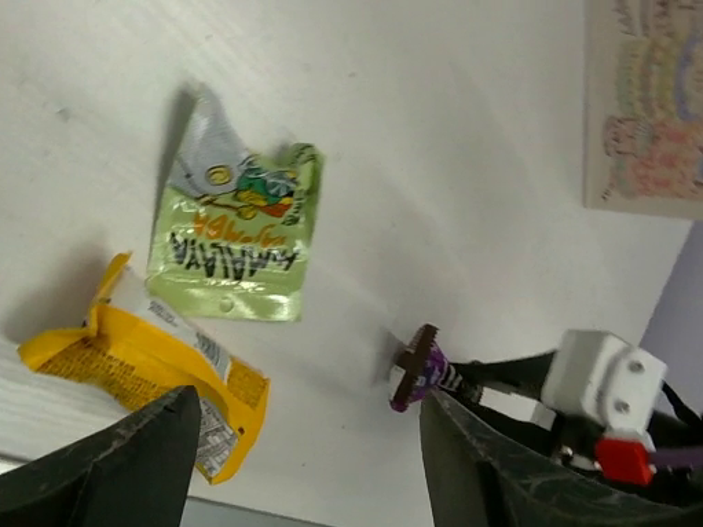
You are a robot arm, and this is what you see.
> If the end effector travels 3 inches straight along where it's pointed, does it stop short of the yellow bar located at (152, 359)? Return a boolean.
False
> How far across, left or right, is the green packet located at (241, 238) from the jaws?
For the green packet located at (241, 238): 1.5 inches left.
> Relative to the gripper, how far over to the left or right is the yellow bar located at (152, 359)?
From here, 2.6 inches left.
> Along the direction of approach, how far does the green packet located at (241, 238) lie ahead of the tips?
4.9 inches or so.
